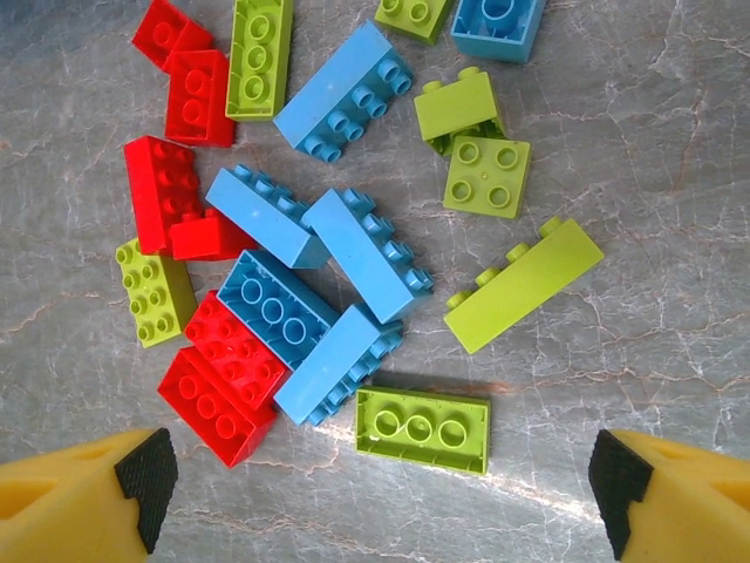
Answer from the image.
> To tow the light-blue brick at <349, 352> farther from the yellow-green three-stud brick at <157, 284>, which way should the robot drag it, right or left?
Right.
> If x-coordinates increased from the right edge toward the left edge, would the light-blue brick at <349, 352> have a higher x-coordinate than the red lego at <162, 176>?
No.
